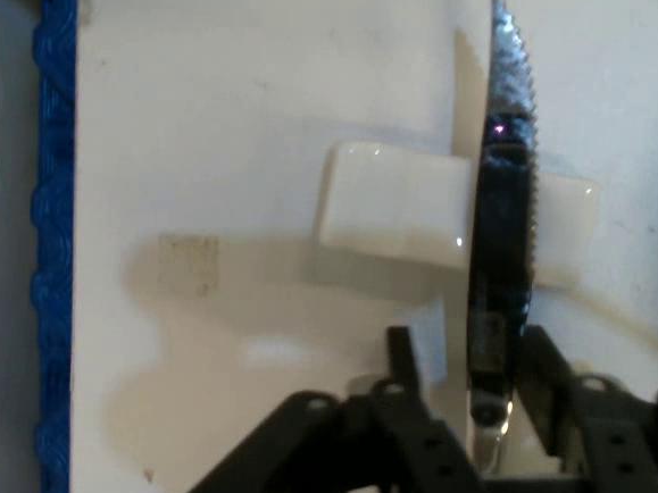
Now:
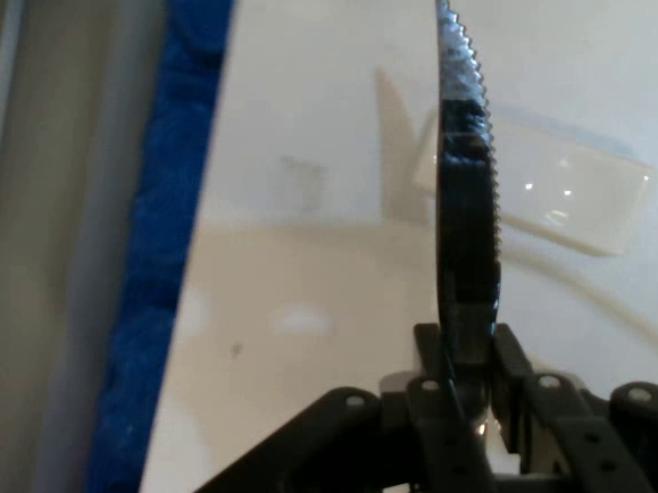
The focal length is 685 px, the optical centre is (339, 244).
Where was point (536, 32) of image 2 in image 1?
[432, 42]
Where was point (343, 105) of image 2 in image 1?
[223, 161]
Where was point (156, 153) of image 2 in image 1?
[48, 224]
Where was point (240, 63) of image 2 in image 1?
[89, 131]
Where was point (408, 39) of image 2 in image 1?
[285, 72]
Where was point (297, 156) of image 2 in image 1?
[179, 230]
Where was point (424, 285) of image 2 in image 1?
[357, 358]
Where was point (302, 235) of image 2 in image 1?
[203, 324]
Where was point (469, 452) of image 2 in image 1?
on the gripper
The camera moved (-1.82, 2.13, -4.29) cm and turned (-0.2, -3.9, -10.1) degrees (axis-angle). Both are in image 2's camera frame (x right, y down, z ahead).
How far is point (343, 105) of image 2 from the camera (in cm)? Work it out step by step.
Same point in image 1: (223, 161)
Lens distortion: small
Corrected for the turn = (223, 161) rotated by (0.2, 3.9, 10.1) degrees = (287, 144)
Parallax in x = 287 - 343 = -56 px
Pixels from centre = 287 - 339 = -52 px
Depth = (focal length × move right - pixels from centre × move ahead) / parallax = (685 × (-1.82) - (-52) × (-4.29)) / (-56) = (-1246.7 - 223.08) / (-56) = -1469.78 / (-56) = 26.2 cm
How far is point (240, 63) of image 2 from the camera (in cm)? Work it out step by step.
Same point in image 1: (89, 131)
Lens distortion: small
Corrected for the turn = (89, 131) rotated by (0.2, 3.9, 10.1) degrees = (163, 94)
Parallax in x = 163 - 240 = -77 px
Pixels from centre = 163 - 339 = -176 px
Depth = (focal length × move right - pixels from centre × move ahead) / parallax = (685 × (-1.82) - (-176) × (-4.29)) / (-77) = (-1246.7 - 755.04) / (-77) = -2001.74 / (-77) = 26.0 cm
